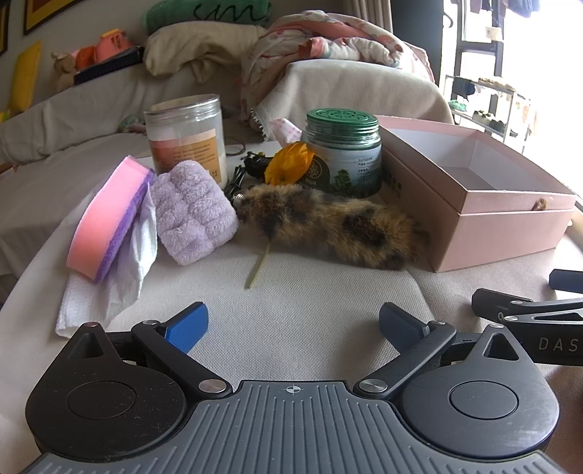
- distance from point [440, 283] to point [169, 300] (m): 0.19
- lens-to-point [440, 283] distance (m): 0.17
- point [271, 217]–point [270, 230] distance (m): 0.01
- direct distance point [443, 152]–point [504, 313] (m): 0.29
